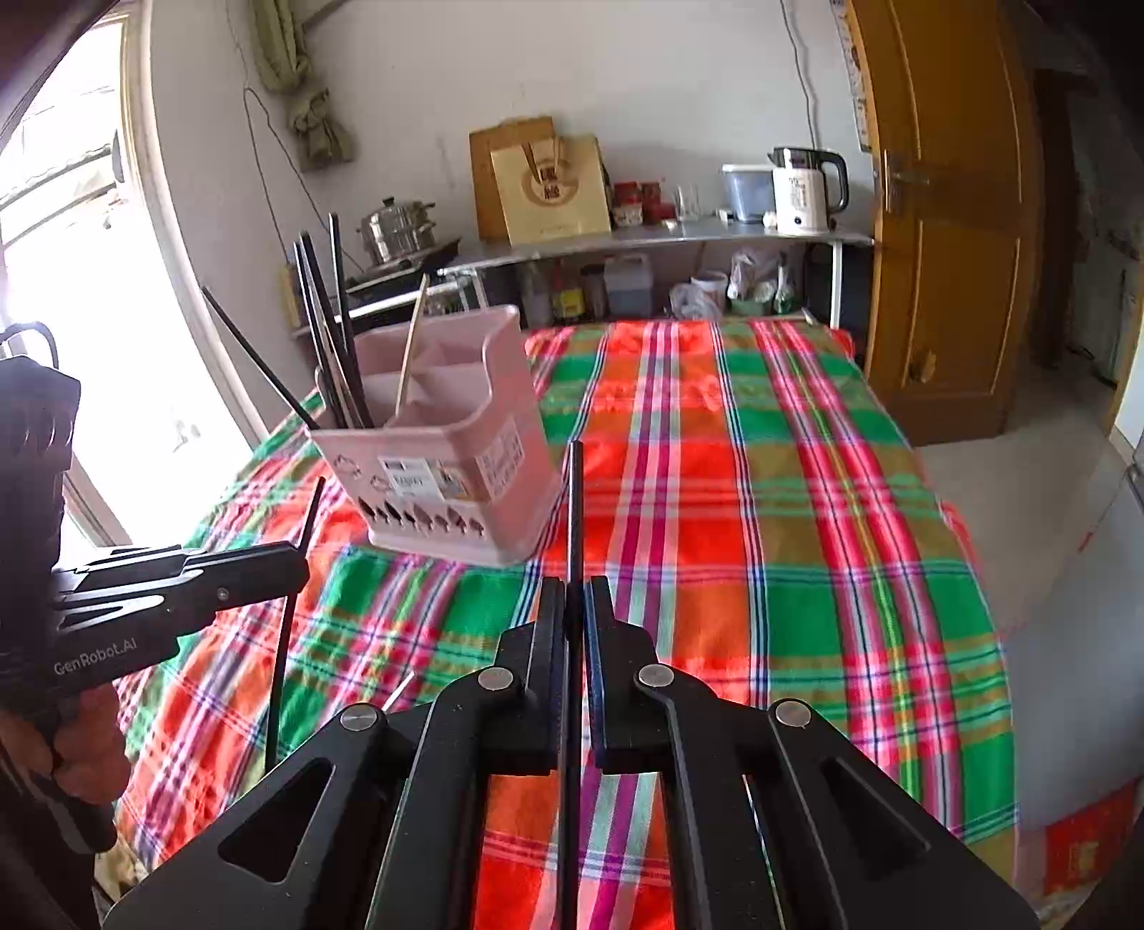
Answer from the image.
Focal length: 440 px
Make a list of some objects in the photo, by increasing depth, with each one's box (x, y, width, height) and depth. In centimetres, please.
pink plastic utensil holder: [310, 306, 252, 261]; 24.2 cm
plaid tablecloth: [117, 320, 898, 609]; 28.2 cm
white electric kettle: [770, 147, 79, 88]; 78.6 cm
beige cardboard box: [492, 135, 119, 110]; 109.1 cm
clear drinking glass: [673, 184, 28, 37]; 119.2 cm
stainless steel pot: [360, 197, 75, 68]; 119.2 cm
wooden cutting board: [469, 116, 87, 126]; 137.3 cm

